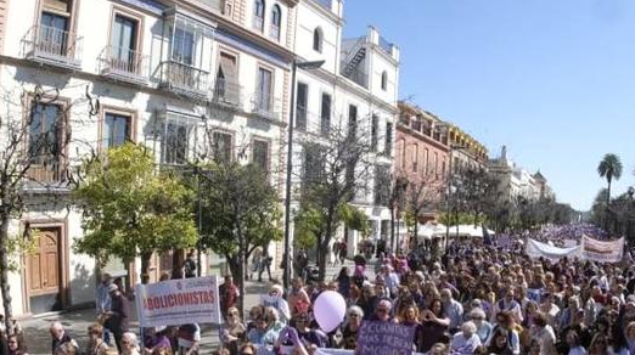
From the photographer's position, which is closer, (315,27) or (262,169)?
(262,169)

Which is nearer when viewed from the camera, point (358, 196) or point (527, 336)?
point (527, 336)

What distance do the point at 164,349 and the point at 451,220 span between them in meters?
42.2

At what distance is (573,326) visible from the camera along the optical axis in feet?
31.6

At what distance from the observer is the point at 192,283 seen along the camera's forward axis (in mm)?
10459

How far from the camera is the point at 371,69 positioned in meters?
45.6

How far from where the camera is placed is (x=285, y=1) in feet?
109

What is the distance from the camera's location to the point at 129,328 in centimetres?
1512

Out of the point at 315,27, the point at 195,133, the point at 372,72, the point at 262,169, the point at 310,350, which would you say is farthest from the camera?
the point at 372,72

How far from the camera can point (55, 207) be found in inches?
825

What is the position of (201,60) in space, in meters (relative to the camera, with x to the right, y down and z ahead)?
(-4.43, -4.51, 27.23)

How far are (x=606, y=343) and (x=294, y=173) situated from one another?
2353 cm

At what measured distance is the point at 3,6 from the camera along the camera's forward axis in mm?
19889

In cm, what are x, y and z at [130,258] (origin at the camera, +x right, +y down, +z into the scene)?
(-479, 213, 1788)

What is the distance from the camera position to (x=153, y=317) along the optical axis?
10.8m

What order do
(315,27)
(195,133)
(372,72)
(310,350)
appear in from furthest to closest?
(372,72)
(315,27)
(195,133)
(310,350)

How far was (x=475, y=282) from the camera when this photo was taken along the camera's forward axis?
54.3 feet

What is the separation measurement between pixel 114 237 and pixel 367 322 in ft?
33.0

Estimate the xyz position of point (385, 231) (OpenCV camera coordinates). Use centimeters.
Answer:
(516, 409, 5012)

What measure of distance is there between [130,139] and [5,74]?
4764 millimetres

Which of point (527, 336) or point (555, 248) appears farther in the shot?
point (555, 248)

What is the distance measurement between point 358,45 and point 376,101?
157 inches

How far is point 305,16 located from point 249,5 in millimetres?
5222
